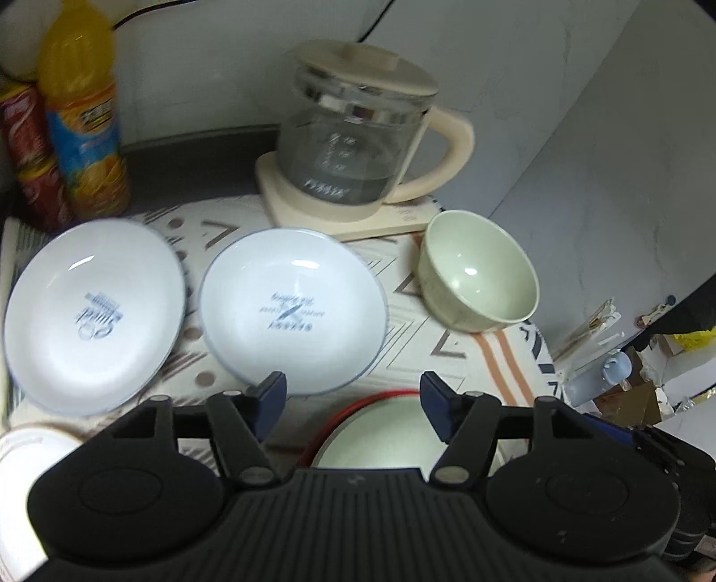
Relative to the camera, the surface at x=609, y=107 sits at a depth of 54 centimetres.
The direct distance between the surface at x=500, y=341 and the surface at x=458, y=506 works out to 36 centimetres.
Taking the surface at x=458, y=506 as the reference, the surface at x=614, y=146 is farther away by 52 centimetres.
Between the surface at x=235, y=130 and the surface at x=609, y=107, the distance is 85 centimetres.
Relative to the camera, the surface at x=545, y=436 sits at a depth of 7 centimetres.
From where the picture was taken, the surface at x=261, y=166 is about 38 centimetres away.
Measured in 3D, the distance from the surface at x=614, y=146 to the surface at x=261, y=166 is 82 centimetres.
